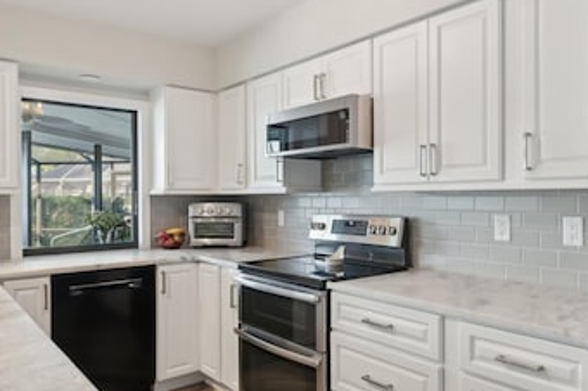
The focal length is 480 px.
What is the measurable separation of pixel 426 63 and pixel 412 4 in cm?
28

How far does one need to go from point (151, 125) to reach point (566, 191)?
9.40 feet

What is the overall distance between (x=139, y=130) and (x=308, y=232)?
1.57m

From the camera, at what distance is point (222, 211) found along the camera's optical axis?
11.7ft

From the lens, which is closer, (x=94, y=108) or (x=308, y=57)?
(x=308, y=57)

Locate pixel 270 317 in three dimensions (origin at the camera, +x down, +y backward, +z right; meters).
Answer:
(0.63, -2.50, -0.12)

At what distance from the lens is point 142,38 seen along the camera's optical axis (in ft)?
10.9

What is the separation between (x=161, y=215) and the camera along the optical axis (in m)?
3.78

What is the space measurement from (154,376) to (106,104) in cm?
196

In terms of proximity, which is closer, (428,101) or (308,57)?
(428,101)

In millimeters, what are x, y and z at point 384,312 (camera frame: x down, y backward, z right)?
(480, -1976, 376)

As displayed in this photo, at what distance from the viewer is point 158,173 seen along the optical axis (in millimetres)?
3566

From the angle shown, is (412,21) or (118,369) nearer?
(412,21)

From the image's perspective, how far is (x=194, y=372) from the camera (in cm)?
328

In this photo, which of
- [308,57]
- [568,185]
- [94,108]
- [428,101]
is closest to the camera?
[568,185]

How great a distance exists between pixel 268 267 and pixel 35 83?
2.10 meters

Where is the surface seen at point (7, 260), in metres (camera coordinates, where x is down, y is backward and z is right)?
(0.40, -3.05, -1.79)

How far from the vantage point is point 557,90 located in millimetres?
1747

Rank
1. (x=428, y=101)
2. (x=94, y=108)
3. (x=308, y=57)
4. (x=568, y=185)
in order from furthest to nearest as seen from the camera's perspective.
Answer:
1. (x=94, y=108)
2. (x=308, y=57)
3. (x=428, y=101)
4. (x=568, y=185)

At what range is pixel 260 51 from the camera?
3.16 meters

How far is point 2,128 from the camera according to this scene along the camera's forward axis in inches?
112

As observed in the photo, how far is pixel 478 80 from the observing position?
1.99 m

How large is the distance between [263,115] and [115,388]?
6.37 ft
